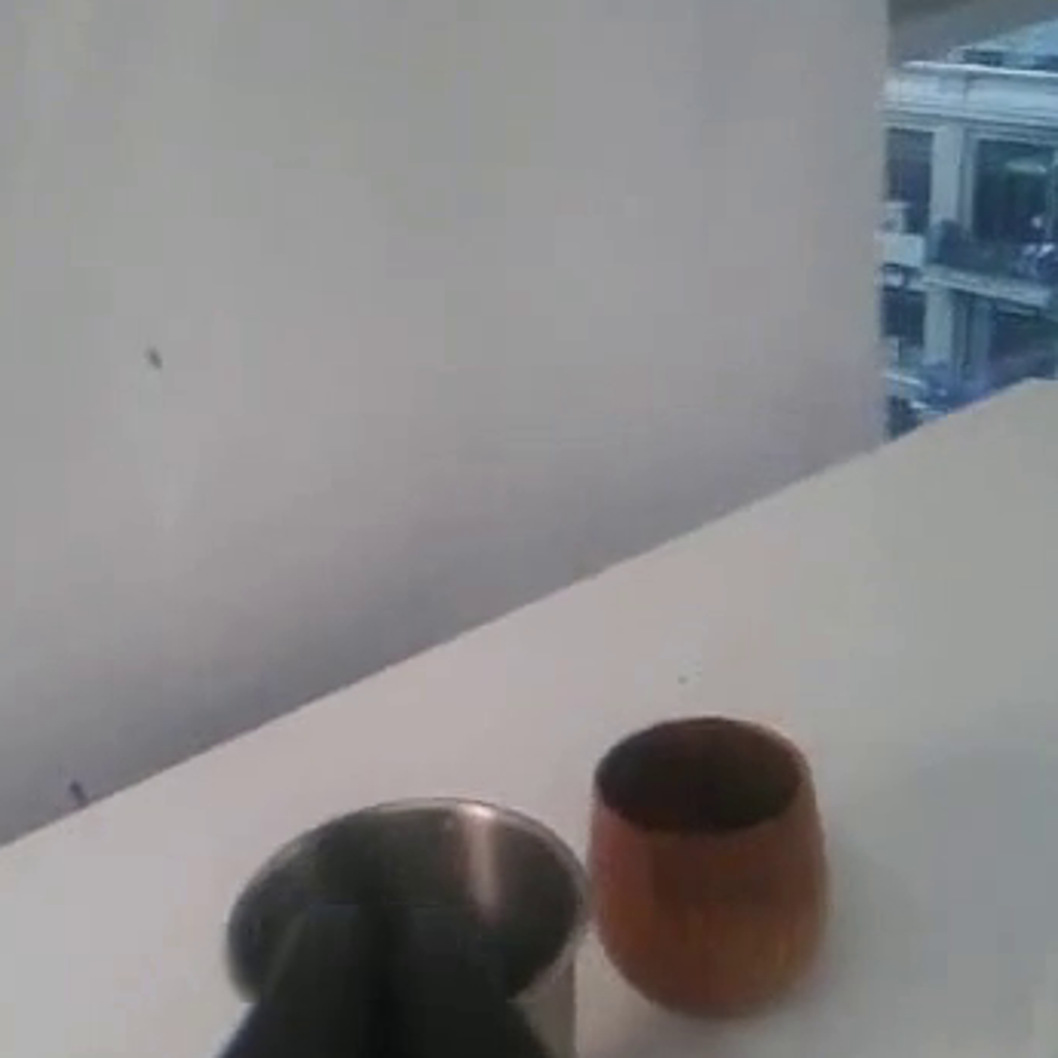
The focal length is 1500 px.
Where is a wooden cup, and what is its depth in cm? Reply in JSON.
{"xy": [709, 875], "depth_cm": 45.2}
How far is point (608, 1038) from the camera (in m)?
0.51
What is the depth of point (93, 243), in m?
0.62
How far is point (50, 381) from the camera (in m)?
0.63
